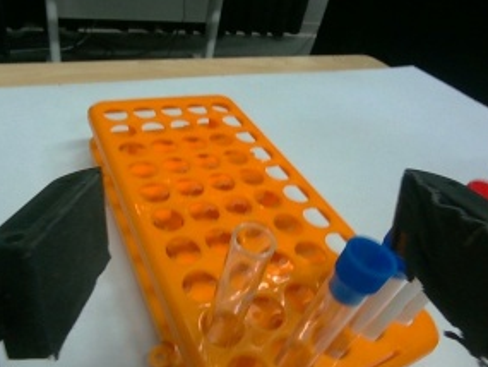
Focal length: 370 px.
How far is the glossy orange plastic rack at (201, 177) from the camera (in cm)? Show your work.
Actual size ≈ 12.7 cm
Edges: (132, 258), (328, 204)
Size in the image = sqrt((328 - 132)^2 + (258 - 204)^2) = 203 px
Depth = focal length * actual size / size in the image = 370 * 12.7 / 203 = 23.1 cm
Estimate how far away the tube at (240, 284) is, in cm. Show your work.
Actual size ≈ 1.3 cm
Edges: (220, 279), (255, 289)
Size in the image = sqrt((255 - 220)^2 + (289 - 279)^2) = 36 px
Depth = focal length * actual size / size in the image = 370 * 1.3 / 36 = 13.4 cm
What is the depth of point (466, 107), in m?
0.569
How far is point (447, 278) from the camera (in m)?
0.077
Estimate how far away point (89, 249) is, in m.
0.085
